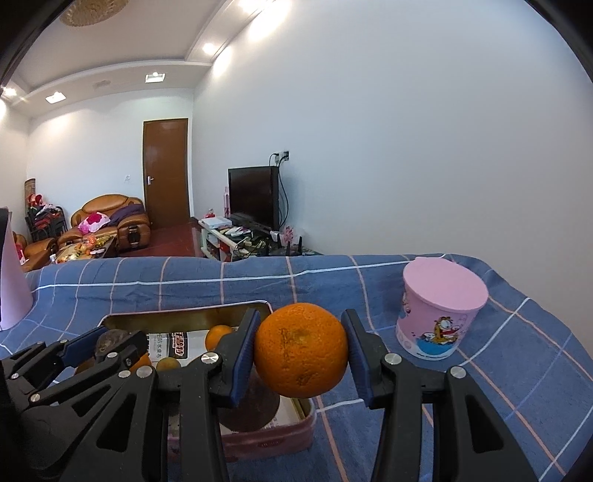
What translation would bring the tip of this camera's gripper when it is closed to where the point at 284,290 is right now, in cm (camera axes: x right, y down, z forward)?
(-1.9, 0.6, 14.9)

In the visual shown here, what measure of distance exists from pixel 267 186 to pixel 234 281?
4.373 ft

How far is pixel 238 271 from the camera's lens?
0.287 metres

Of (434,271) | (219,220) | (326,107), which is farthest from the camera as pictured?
(219,220)

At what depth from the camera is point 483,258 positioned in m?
0.683

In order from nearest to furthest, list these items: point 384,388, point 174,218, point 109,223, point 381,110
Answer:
point 384,388, point 381,110, point 109,223, point 174,218

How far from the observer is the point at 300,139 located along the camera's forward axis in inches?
54.28

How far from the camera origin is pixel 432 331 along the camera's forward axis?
0.188 m

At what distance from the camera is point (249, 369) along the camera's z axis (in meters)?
0.086

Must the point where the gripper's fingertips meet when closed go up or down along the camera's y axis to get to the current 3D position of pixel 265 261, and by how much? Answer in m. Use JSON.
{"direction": "up", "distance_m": 0.028}

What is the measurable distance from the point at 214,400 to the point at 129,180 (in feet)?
14.548

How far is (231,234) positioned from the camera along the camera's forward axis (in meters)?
1.755

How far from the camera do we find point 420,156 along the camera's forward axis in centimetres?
81.6

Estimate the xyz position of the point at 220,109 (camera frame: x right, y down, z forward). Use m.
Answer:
(-1.000, -1.851, 2.334)

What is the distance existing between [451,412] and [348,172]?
1.229 metres

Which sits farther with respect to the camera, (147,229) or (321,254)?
(147,229)

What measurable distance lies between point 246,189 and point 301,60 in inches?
44.01

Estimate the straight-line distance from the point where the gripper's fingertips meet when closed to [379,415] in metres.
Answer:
0.120

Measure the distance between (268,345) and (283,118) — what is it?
1.734 meters

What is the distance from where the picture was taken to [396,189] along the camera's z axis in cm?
95.2

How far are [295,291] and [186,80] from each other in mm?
4542

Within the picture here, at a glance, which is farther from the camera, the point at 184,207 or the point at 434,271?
the point at 184,207

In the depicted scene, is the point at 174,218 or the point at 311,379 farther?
the point at 174,218

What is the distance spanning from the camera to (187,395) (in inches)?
2.12

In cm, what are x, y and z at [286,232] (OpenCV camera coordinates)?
(-8.1, -15.2, 148.2)

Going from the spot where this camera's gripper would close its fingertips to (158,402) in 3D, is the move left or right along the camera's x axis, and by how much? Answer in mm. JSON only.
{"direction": "left", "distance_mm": 50}

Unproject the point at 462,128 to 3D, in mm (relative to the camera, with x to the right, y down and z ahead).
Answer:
(648, -505, 624)
